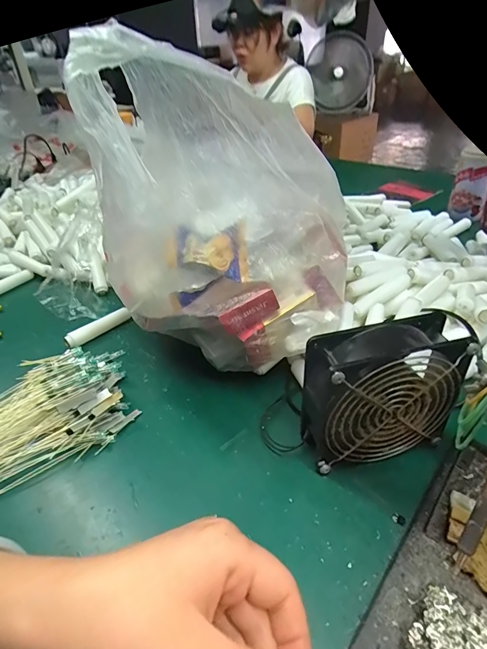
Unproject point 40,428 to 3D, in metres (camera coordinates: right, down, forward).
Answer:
(-0.179, 0.092, 0.333)

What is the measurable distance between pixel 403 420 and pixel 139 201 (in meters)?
0.258

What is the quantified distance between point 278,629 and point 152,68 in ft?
1.045

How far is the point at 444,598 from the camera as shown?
0.232 meters

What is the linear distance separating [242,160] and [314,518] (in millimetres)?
287

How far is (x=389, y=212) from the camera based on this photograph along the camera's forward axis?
0.690 m

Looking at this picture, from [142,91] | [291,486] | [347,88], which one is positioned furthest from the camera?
[347,88]

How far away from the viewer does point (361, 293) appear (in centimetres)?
44.0

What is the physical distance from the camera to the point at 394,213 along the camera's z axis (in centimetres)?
69.0

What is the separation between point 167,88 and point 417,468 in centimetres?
34.3

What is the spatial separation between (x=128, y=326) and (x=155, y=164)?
25.8cm

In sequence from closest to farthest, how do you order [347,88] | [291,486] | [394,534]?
[394,534]
[291,486]
[347,88]

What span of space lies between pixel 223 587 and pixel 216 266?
0.224m

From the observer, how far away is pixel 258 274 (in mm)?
334

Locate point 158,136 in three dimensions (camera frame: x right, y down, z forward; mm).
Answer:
(-60, -134, 267)

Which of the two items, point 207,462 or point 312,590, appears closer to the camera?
point 312,590

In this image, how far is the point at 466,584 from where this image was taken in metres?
0.239

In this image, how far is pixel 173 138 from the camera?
0.270 metres

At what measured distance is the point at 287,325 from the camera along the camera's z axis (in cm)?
35.8

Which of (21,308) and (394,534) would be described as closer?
(394,534)

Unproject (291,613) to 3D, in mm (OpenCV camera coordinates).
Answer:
(23, 137, 178)

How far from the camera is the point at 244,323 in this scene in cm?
33.9

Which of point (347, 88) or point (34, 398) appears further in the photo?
point (347, 88)
